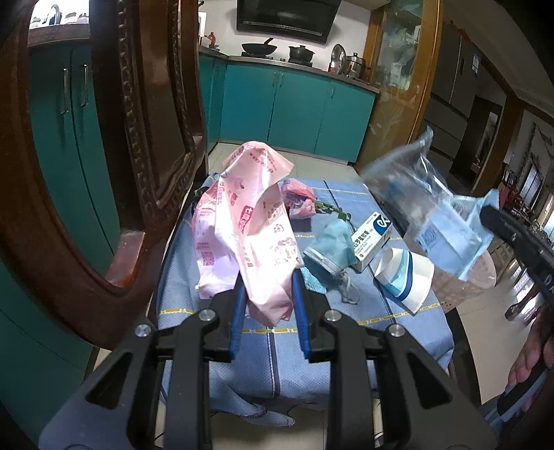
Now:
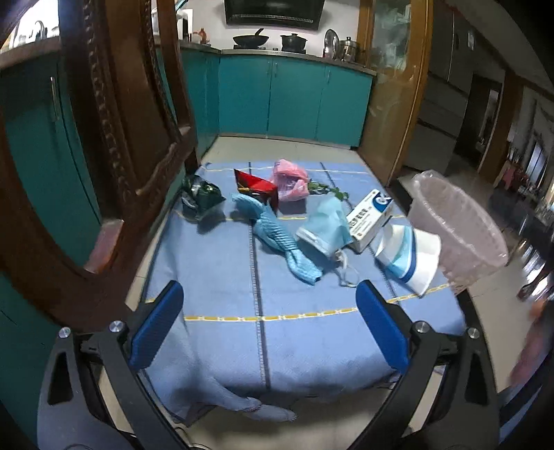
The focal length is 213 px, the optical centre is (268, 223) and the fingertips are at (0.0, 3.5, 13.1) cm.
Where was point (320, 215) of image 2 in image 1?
[328, 237]
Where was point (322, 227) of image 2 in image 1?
[329, 248]
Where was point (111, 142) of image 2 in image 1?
[137, 151]
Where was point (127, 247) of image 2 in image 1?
[147, 259]
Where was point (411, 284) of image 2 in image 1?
[406, 303]
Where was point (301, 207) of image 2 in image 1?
[307, 225]
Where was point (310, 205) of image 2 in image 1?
[315, 223]
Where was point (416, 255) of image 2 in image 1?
[412, 276]
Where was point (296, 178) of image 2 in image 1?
[304, 198]
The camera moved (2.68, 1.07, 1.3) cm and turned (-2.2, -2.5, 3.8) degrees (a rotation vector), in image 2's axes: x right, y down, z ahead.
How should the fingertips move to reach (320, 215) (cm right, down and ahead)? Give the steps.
In image 1: (328, 237)
Lens distortion: small
Without the rotation = (328, 237) rotated by (2.2, 2.5, -3.8) degrees = (339, 225)
Shift in x = 339 − 320 = 19 px
Pixels from centre = 339 − 268 = 71 px
Depth = (focal length × move right − pixels from centre × move ahead) / shift = (213 × 2.68 − 71 × 1.3) / 19 = (570.84 − 92.3) / 19 = 478.54 / 19 = 25.2 cm
Right of the camera ≈ 6.3 cm
Down from the camera ≈ -0.9 cm
Offset = (right, down, depth) − fingertips = (6.3, -0.9, 25.2) − (0.0, 3.5, 13.1) = (6.3, -4.4, 12.1) cm
Is that point where the fingertips would close? no
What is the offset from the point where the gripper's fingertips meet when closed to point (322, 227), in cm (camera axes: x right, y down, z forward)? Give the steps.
In image 1: (329, 248)
Lens distortion: too large to triangulate
Depth by eye ≈ 24.1 cm
Right of the camera = (x − centre x) × depth / focal length = (322 − 268) × 24.1 / 213 = 6.1 cm
Down from the camera = (y − centre y) × depth / focal length = (227 − 223) × 24.1 / 213 = 0.5 cm
Offset = (right, down, depth) − fingertips = (6.1, 0.5, 24.1) − (0.0, 3.5, 13.1) = (6.1, -3.0, 11.0) cm
Is that point where the fingertips would close? no
